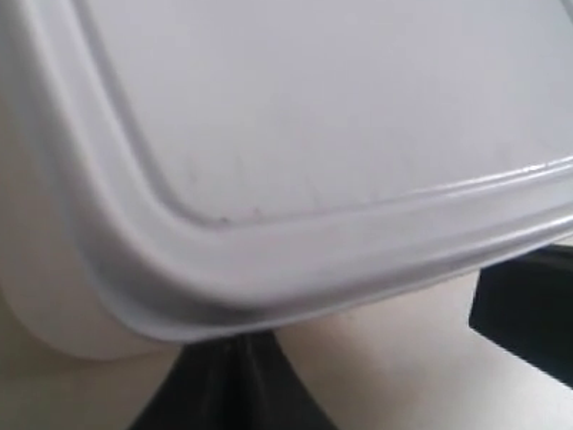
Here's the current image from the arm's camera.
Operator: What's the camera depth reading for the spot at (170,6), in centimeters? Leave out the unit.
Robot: 13.3
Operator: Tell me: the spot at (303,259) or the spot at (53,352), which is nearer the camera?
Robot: spot at (303,259)
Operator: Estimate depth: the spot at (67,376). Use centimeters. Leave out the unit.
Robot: 15.8
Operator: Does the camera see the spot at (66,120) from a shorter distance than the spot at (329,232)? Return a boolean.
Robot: True
